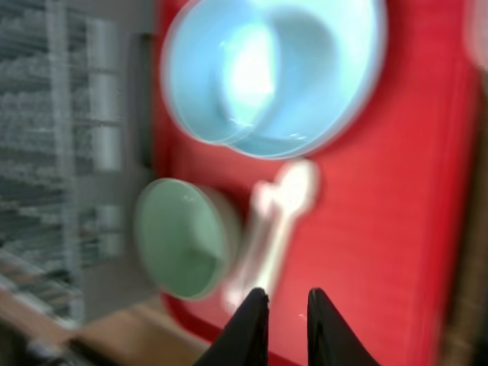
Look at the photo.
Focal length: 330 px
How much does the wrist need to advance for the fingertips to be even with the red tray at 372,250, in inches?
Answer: Approx. 5.9 inches.
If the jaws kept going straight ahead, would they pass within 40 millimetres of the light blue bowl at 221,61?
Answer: nope
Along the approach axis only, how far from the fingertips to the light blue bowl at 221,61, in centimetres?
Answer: Approx. 26.5 centimetres.
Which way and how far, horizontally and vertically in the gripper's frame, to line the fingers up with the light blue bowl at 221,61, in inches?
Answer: 2.6 inches left, 1.8 inches up.
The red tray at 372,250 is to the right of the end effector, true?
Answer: yep
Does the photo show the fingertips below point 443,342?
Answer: Nope.
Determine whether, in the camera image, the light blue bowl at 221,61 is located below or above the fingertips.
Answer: Above.
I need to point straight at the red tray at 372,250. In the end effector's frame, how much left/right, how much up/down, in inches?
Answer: 2.7 inches right, 3.6 inches down.
